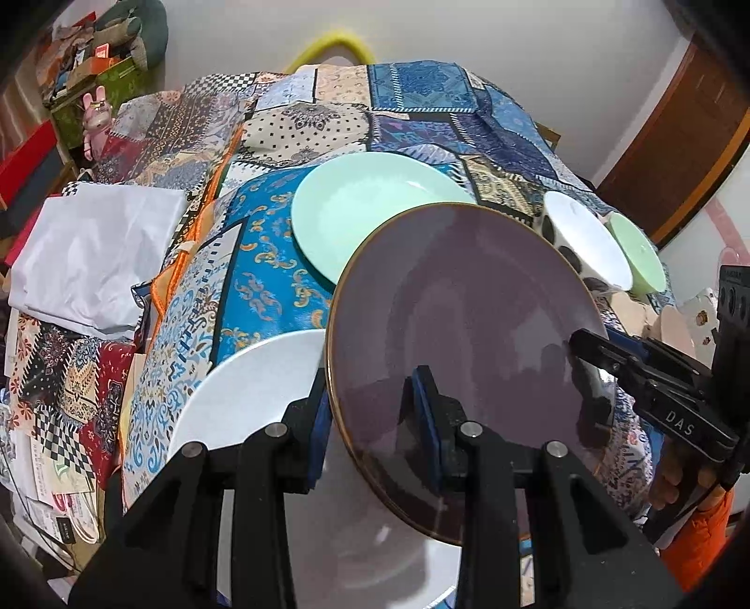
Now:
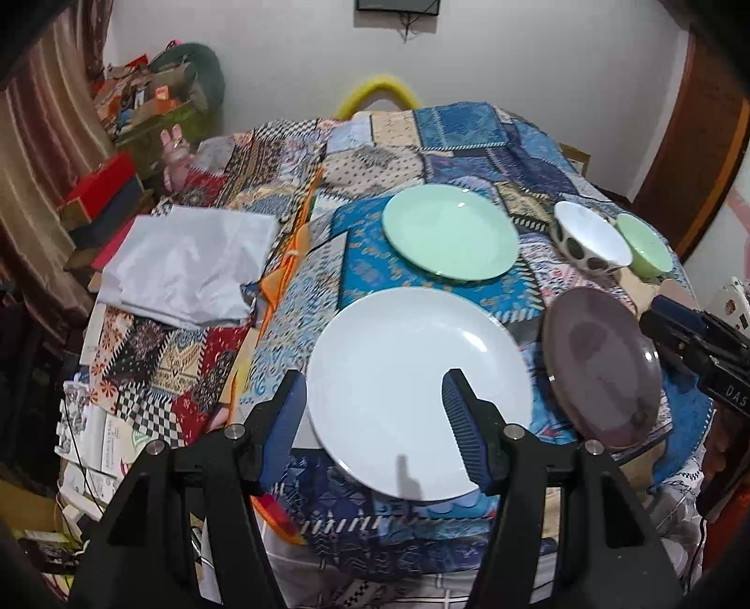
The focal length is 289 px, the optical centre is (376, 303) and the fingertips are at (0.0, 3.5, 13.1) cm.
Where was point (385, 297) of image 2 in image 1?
[275, 352]
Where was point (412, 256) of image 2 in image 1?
[325, 269]
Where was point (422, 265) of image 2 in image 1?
[338, 283]
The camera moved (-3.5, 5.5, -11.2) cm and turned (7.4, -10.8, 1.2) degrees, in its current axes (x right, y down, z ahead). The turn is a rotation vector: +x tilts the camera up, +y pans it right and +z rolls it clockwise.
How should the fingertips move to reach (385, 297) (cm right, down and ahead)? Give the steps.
Match in image 1: (275, 352)
Lens distortion: small
Without the rotation = (275, 352) rotated by (-7.4, 10.8, -1.2) degrees = (332, 390)
Disparity in y = 390 − 297 = 93 px
Pixels from centre = 390 − 303 = 87 px
Depth = (focal length × move down − pixels from centre × move ahead) ÷ disparity = (289 × 5.5 − 87 × (-11.2)) ÷ 93 = (1589.5 − (-974.4)) ÷ 93 = 2563.9 ÷ 93 = 27.6 cm
Right of the camera = (x − centre x) × depth ÷ focal length = (385 − 376) × 27.6 ÷ 289 = 0.9 cm
Down from the camera = (y − centre y) × depth ÷ focal length = (297 − 303) × 27.6 ÷ 289 = -0.6 cm
Offset = (right, down, depth) − fingertips = (0.9, -0.6, 27.6) − (0.0, 3.5, 13.1) = (0.9, -4.1, 14.5) cm
Would closing now pinch that exact spot? no
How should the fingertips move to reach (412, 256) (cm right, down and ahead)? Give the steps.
Match in image 1: (325, 269)
Lens distortion: small
Without the rotation = (325, 269) rotated by (-7.4, 10.8, -1.2) degrees = (380, 307)
Disparity in y = 307 − 256 = 51 px
Pixels from centre = 307 − 303 = 4 px
Depth = (focal length × move down − pixels from centre × move ahead) ÷ disparity = (289 × 5.5 − 4 × (-11.2)) ÷ 51 = (1589.5 − (-44.8)) ÷ 51 = 1634.3 ÷ 51 = 32.0 cm
Right of the camera = (x − centre x) × depth ÷ focal length = (412 − 376) × 32.0 ÷ 289 = 4.0 cm
Down from the camera = (y − centre y) × depth ÷ focal length = (256 − 303) × 32.0 ÷ 289 = -5.2 cm
Offset = (right, down, depth) − fingertips = (4.0, -5.2, 32.0) − (0.0, 3.5, 13.1) = (4.0, -8.7, 18.9) cm
Would closing now pinch that exact spot? no
